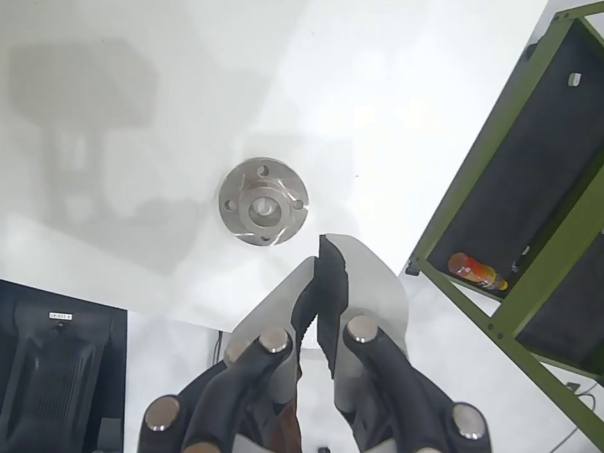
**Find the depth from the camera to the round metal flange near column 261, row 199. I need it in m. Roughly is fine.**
0.18 meters

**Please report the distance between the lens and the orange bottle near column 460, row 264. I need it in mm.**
828 millimeters

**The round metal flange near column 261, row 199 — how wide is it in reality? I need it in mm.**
55 millimeters

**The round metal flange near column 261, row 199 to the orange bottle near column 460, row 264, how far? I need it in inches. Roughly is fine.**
30 inches

